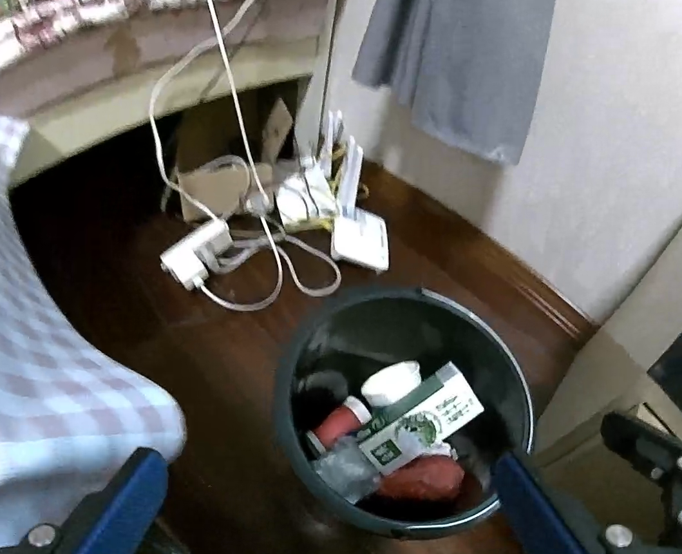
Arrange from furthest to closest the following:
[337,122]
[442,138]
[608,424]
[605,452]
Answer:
[337,122]
[442,138]
[605,452]
[608,424]

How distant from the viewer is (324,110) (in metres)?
0.92

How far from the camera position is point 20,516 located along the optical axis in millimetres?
75

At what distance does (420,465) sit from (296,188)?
0.66 m

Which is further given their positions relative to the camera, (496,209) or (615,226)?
(496,209)

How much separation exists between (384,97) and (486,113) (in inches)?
15.00

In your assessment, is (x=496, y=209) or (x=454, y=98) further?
(x=496, y=209)

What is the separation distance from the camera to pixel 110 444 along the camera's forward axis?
0.13 meters

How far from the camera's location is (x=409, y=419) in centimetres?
37.8

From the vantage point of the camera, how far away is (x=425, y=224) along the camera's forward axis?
854 mm

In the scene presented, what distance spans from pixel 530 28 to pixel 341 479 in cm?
58.0

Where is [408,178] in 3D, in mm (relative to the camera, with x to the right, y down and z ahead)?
(152, -226, 864)

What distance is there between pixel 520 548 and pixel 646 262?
20.30 inches

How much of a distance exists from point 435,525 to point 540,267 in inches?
24.08

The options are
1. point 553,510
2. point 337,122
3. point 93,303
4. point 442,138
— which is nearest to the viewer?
point 553,510

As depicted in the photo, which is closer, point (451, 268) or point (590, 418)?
point (590, 418)

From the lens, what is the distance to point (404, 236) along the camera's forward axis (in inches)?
33.60

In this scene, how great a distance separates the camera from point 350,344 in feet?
1.43

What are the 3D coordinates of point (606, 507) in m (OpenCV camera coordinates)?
(0.340, 0.269, 0.347)

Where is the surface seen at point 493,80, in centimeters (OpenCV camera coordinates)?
(19.5, -26.0, 43.8)

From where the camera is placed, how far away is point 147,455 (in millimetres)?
93

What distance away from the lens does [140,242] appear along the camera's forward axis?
29.28 inches
